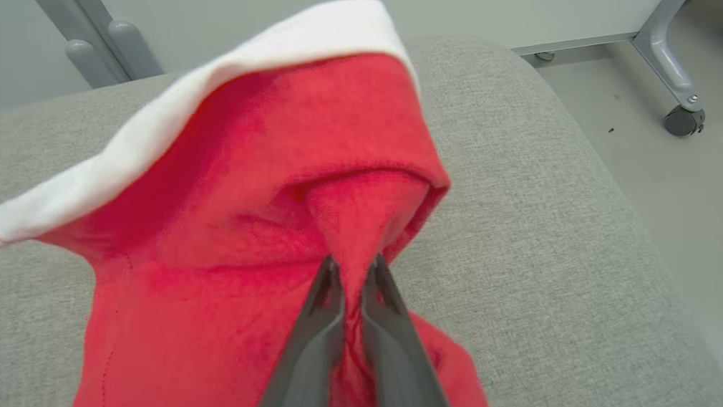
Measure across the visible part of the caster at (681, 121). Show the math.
Actual size ≈ 6.6 cm
Endpoints: (665, 118), (702, 125)
Size in pixels = √((702 - 665)² + (125 - 118)²) = 38 px
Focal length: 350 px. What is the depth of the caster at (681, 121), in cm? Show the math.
Distance from the camera = focal length × actual size / size in pixels = 350 × 6.6 / 38 = 60.8 cm
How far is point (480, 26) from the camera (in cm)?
58.8
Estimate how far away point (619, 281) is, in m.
0.180
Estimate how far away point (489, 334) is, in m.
0.162
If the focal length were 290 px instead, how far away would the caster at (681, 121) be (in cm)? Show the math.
Distance from the camera = focal length × actual size / size in pixels = 290 × 6.6 / 38 = 50.4 cm
